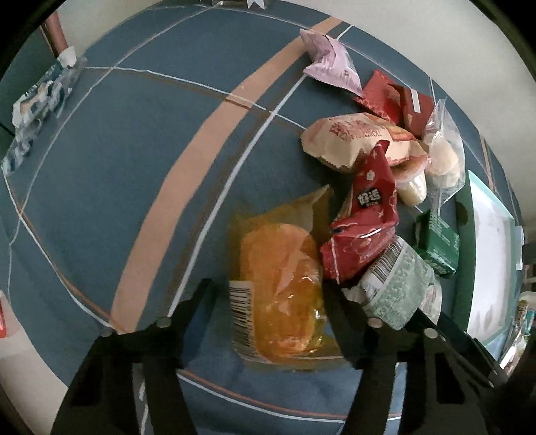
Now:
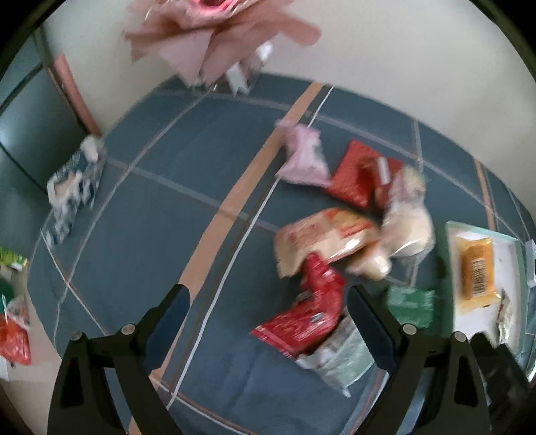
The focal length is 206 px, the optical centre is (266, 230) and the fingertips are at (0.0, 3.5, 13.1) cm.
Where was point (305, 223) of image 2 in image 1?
[347, 118]
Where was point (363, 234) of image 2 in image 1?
[409, 145]
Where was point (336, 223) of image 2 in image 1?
[382, 125]
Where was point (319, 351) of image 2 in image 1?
[365, 281]
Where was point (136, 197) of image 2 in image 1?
[115, 91]
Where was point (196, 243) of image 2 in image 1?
[194, 133]
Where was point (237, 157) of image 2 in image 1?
[250, 56]
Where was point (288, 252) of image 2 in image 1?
[333, 144]
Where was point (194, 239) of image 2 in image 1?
[191, 129]
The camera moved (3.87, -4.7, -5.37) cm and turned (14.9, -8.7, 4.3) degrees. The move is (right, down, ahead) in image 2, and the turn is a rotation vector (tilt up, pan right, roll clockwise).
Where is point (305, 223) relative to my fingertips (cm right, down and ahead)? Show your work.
In image 1: (347, 118)
Lens distortion: too large to triangulate
Depth ≈ 17.9 cm
Right of the camera = (x − centre x) × depth / focal length = (305 − 266) × 17.9 / 206 = 3.4 cm
Down from the camera = (y − centre y) × depth / focal length = (223 − 230) × 17.9 / 206 = -0.6 cm
Offset = (right, down, depth) − fingertips = (3.4, -0.6, 17.9) − (0.0, 3.5, 13.1) = (3.4, -4.1, 4.8) cm
Between the fingers? no
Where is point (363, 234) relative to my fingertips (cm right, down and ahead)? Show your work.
In image 1: (409, 145)
Lens distortion: too large to triangulate
Depth ≈ 17.1 cm
Right of the camera ≈ 8.7 cm
Down from the camera ≈ 0.4 cm
Offset = (right, down, depth) − fingertips = (8.7, 0.4, 17.1) − (0.0, 3.5, 13.1) = (8.7, -3.1, 4.0) cm
Between the fingers? no
